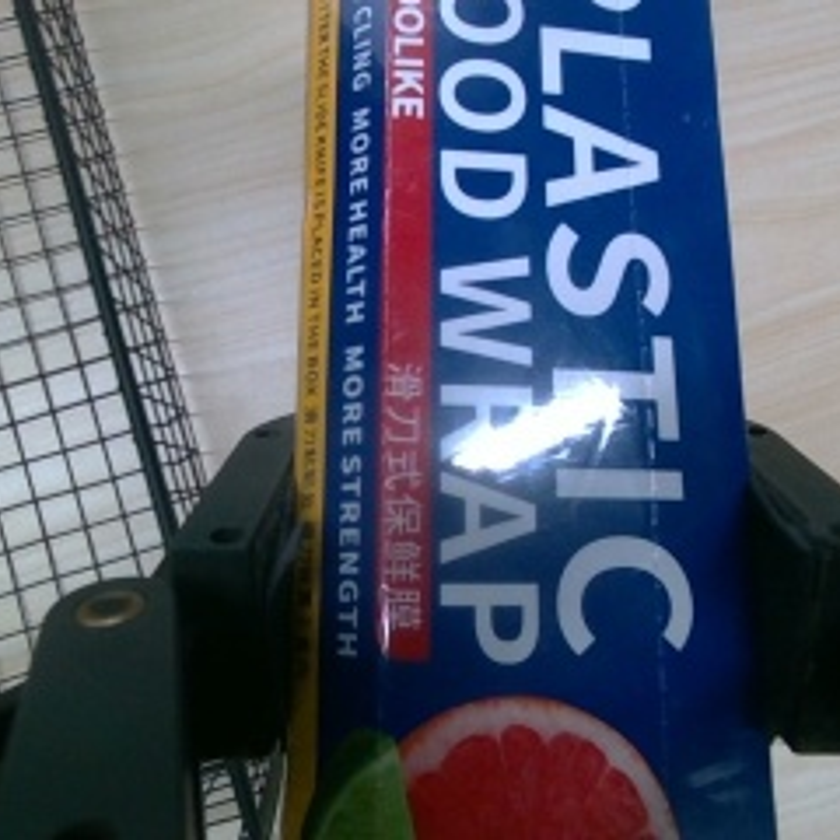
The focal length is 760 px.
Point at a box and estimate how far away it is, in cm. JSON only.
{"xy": [526, 656], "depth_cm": 7.0}
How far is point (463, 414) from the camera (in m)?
0.073
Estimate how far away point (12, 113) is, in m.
0.250
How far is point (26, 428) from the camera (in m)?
0.245
